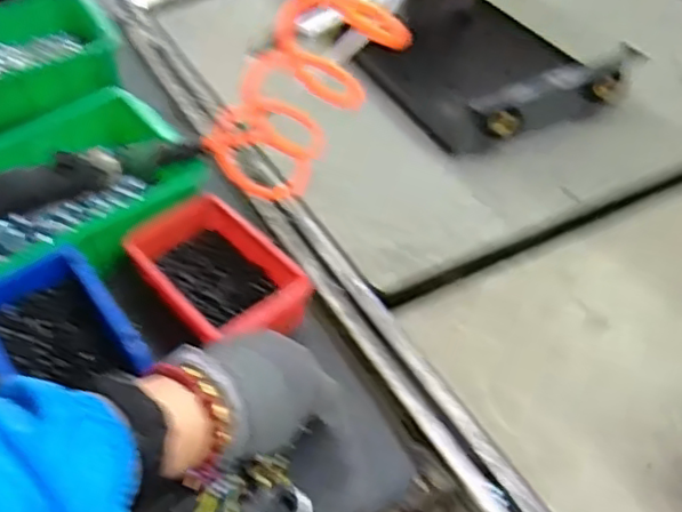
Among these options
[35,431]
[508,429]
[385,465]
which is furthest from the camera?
[508,429]

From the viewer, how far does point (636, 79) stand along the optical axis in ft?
2.751

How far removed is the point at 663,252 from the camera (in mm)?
681

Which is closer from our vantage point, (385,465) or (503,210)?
(385,465)

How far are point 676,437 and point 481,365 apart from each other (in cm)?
14.1

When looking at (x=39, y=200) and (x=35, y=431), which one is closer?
(x=35, y=431)

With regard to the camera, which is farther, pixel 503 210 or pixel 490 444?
pixel 503 210

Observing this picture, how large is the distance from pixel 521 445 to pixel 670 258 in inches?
9.02

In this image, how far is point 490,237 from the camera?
701 mm

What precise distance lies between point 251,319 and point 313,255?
14.3 centimetres

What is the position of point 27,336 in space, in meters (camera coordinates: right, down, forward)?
(-0.250, 0.064, 0.530)

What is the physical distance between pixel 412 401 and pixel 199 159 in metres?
0.283

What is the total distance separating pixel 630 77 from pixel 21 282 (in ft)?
2.128

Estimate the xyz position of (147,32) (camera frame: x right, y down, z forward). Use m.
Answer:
(-0.261, -0.299, 0.924)

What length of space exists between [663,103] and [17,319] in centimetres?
68.6

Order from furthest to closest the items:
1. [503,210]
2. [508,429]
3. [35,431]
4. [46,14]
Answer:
[46,14]
[503,210]
[508,429]
[35,431]

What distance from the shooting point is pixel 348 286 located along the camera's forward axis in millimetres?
647

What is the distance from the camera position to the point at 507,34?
0.931 meters

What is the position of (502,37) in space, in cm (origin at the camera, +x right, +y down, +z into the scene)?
(19.0, -26.9, 93.0)

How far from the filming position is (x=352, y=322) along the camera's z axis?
0.616 metres

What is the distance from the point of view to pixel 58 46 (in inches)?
33.89

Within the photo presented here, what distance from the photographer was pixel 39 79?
0.742 m

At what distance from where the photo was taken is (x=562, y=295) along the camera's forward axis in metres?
0.643
